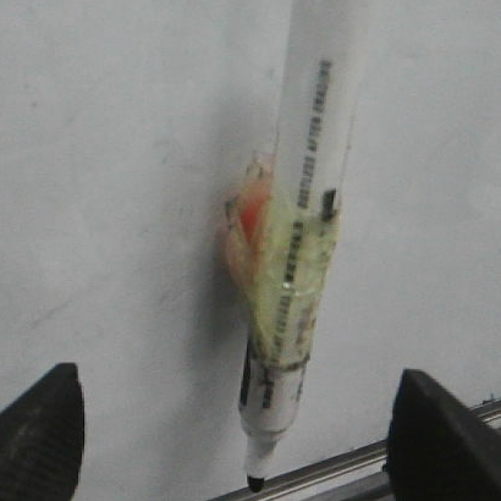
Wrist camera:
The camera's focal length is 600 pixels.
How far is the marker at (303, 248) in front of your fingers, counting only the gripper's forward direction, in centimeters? 2.1 centimeters
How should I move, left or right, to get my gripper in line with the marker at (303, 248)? Right
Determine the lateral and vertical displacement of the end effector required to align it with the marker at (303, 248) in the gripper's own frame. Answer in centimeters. Right: 1.4 centimeters / up: 2.5 centimeters
